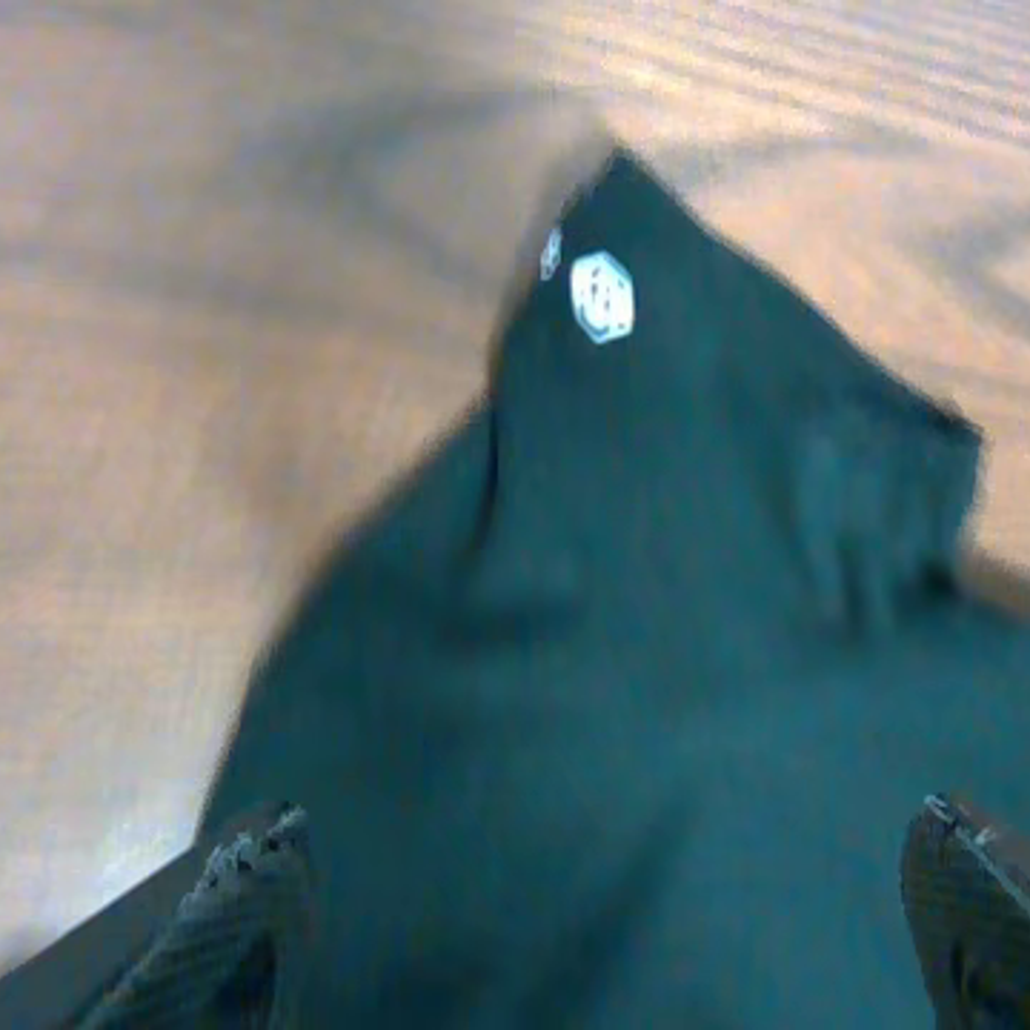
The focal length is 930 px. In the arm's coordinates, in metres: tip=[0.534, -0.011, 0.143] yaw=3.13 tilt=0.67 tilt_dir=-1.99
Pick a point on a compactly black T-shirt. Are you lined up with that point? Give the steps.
Compactly black T-shirt: at (642, 668)
Where the gripper would land if lowered vertically: (436, 730)
Error right in the image ≈ 0.055 m
Error up in the image ≈ 0.016 m
Image right, in the arm's axes = (cos(yaw), sin(yaw)) = (cos(3.13), sin(3.13)) = (-1.000, 0.012)
Image up, in the arm's axes = (-sin(yaw), cos(yaw)) = (-0.012, -1.000)
Move = error right * image right + error up * image up = 0.055 * (-1.000, 0.012) + 0.016 * (-0.012, -1.000) = (-0.055, -0.015) m
Goal = tip + move = (0.534, -0.011) + (-0.055, -0.015) = (0.479, -0.026) m
Length of the move = sqrt((-0.055)^2 + (-0.015)^2) = 0.057 m
Lined up (within 0.02 m)? 0.057 >= 0.02, so no
